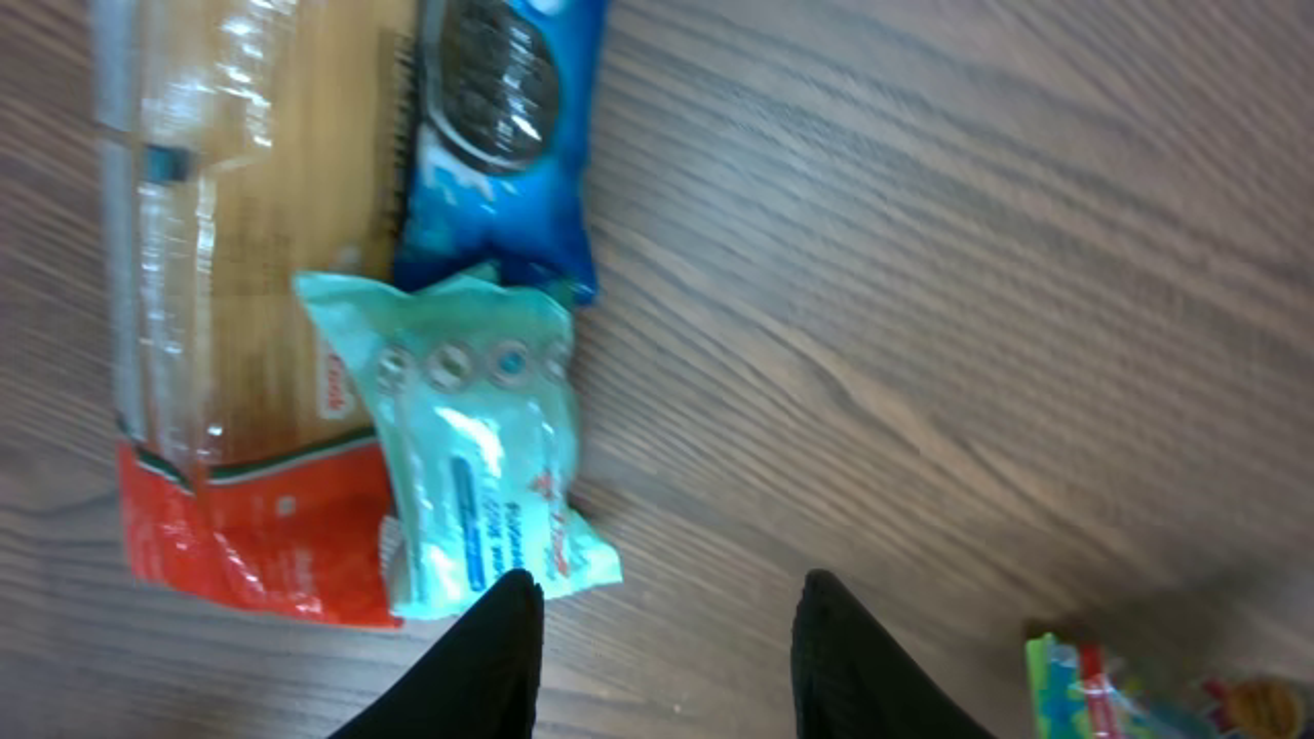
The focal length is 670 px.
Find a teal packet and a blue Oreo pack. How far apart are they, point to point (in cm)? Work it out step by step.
Teal packet: at (454, 349), depth ~ 17.9 cm
Blue Oreo pack: at (508, 50), depth ~ 16.8 cm
Offset in the image plane ~ 7.7 cm
Depth offset = 17.9 - 16.8 = 1.1 cm
Total distance = sqrt(offset in the image plane**2 + depth offset**2) = sqrt(7.7**2 + 1.1**2) = 7.8 cm
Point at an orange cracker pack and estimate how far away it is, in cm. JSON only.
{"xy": [253, 105], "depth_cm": 15.4}
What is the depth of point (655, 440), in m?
0.24
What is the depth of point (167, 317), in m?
0.16
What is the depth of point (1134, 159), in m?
0.23
